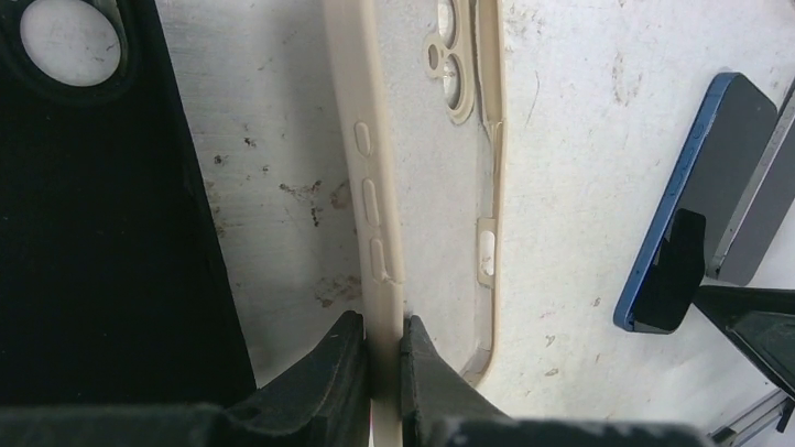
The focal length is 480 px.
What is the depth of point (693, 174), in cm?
24.9
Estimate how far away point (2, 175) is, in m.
0.096
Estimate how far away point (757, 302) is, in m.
0.289
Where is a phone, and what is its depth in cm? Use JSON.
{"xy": [736, 118], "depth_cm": 25.2}
